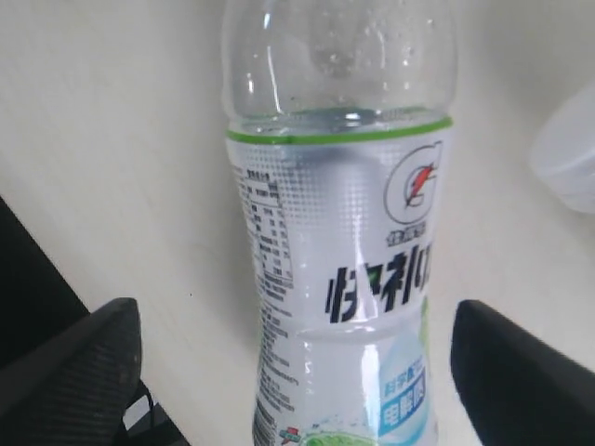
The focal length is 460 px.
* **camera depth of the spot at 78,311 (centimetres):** 22.3
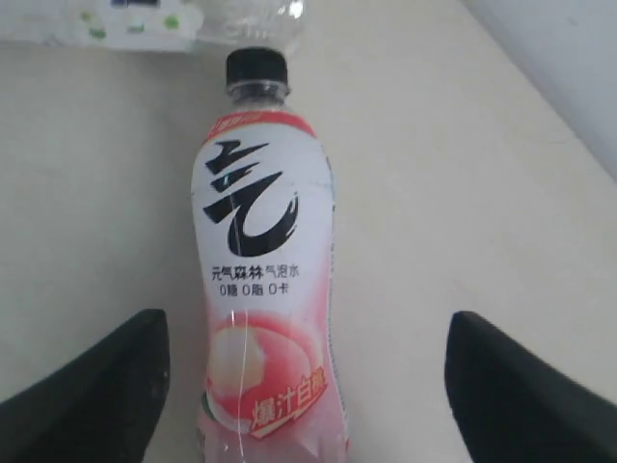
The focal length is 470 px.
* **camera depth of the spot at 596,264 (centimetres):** 32.2
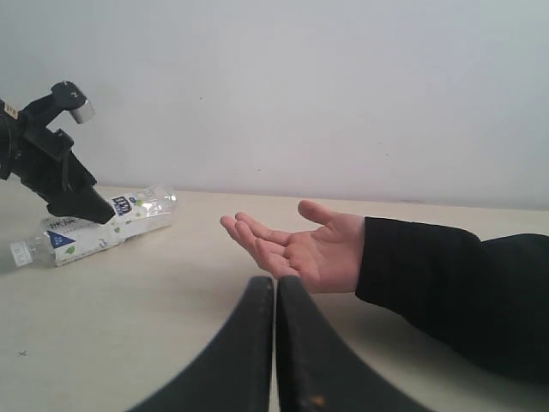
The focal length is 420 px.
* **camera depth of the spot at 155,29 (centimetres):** 63.4
